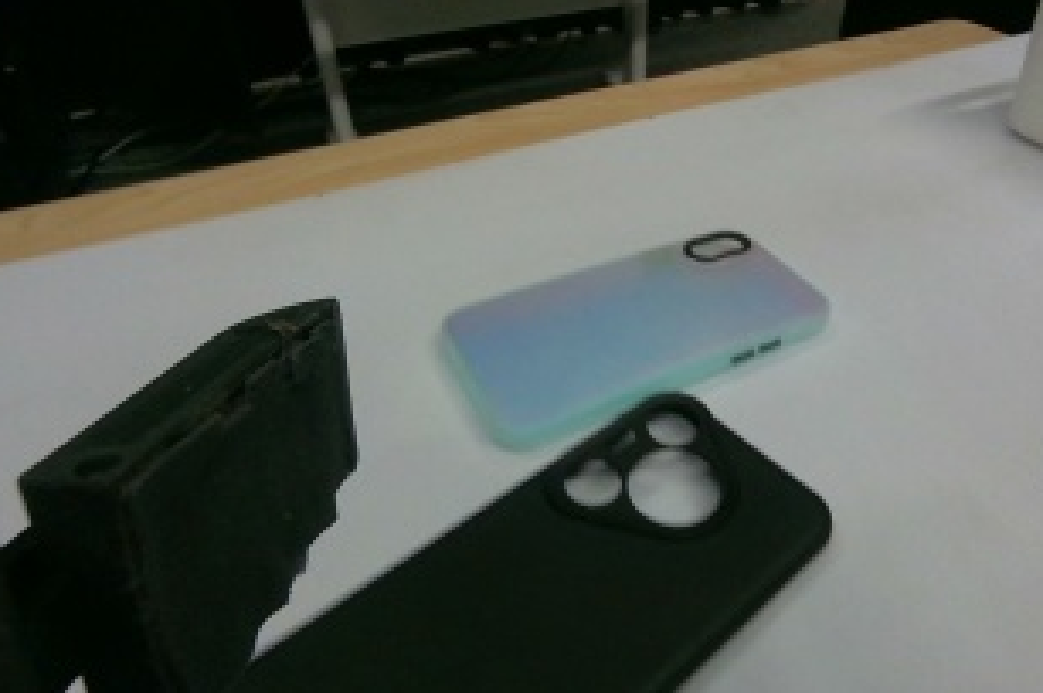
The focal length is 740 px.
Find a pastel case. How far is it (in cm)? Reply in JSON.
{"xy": [637, 334], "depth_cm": 28.6}
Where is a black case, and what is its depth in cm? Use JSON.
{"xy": [596, 575], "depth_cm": 20.5}
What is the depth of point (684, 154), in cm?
42.3
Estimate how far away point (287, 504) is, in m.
0.075
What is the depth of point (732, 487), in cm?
22.9
